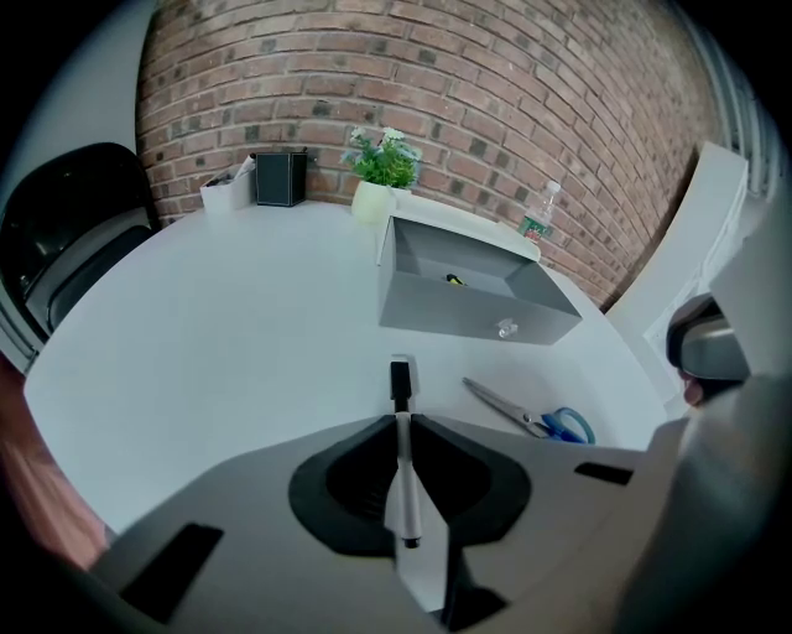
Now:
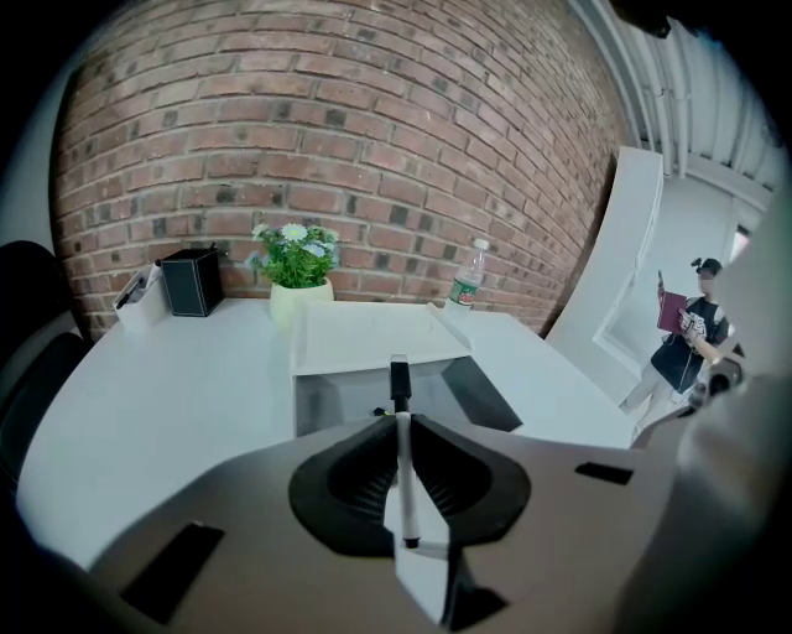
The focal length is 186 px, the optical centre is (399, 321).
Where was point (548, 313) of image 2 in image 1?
[606, 297]
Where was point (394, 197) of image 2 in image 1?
[475, 131]
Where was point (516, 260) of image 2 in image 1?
[584, 223]
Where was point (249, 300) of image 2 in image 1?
[329, 203]
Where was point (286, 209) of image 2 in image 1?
[377, 126]
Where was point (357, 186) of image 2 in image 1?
[442, 115]
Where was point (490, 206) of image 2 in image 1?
[565, 159]
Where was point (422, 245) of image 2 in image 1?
[496, 181]
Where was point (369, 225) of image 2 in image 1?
[449, 152]
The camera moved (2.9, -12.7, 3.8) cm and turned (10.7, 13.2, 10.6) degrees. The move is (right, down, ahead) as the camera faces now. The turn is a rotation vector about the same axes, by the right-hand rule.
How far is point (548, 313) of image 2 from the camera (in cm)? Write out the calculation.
In image 1: (606, 297)
Lens distortion: too large to triangulate
Depth ≈ 100.3 cm
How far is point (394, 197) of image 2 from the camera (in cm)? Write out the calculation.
In image 1: (475, 131)
Lens distortion: too large to triangulate
Depth ≈ 38.2 cm
